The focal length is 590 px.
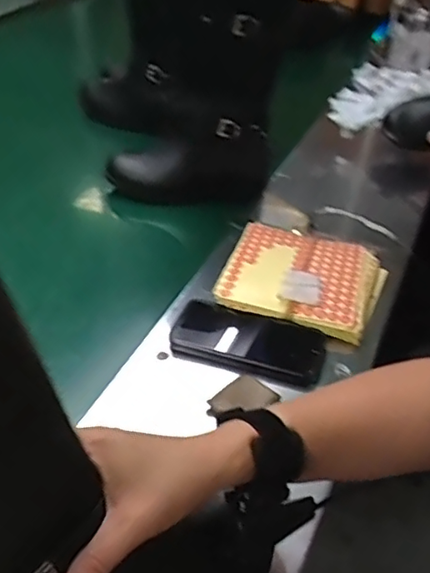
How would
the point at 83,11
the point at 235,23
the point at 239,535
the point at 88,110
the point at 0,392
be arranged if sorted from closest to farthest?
1. the point at 0,392
2. the point at 239,535
3. the point at 235,23
4. the point at 88,110
5. the point at 83,11

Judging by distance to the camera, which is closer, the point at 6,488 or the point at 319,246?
the point at 6,488

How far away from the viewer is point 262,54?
0.787 m

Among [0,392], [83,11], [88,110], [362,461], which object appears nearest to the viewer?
[0,392]

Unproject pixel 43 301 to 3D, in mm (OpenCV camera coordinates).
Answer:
(-212, 21, 747)

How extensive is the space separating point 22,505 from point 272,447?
15.9 cm

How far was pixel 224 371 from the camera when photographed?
63.9 centimetres

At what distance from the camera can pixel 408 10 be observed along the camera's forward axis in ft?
4.421

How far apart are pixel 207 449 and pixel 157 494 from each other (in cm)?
4.4

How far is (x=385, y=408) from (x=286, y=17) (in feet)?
2.197

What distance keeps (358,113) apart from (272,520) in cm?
100.0

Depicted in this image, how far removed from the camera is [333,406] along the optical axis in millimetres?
406

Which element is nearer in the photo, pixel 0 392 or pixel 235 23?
pixel 0 392

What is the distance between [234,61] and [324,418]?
1.886 ft

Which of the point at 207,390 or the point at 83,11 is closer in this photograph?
the point at 207,390

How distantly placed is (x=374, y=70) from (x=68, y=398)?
101.4cm

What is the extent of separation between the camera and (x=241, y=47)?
31.30 inches

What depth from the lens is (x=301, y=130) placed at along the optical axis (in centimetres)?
113.1

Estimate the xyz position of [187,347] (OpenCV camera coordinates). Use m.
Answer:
(-0.029, 0.067, 0.641)

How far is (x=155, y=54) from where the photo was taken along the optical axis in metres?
1.005

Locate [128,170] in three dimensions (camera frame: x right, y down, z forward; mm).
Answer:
(-129, -173, 921)

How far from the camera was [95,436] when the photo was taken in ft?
1.136

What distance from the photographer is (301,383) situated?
0.621m
